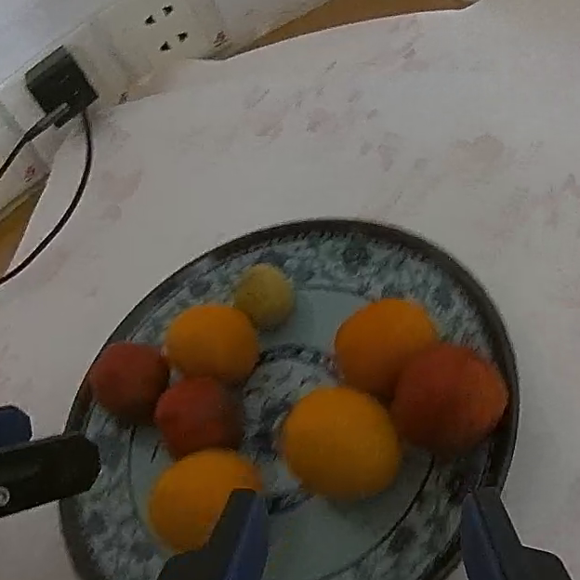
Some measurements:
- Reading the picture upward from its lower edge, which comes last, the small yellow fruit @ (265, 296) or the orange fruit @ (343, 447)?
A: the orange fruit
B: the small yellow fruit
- B: the small yellow fruit
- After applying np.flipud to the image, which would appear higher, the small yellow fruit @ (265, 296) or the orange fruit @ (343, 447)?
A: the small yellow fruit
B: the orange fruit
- B: the orange fruit
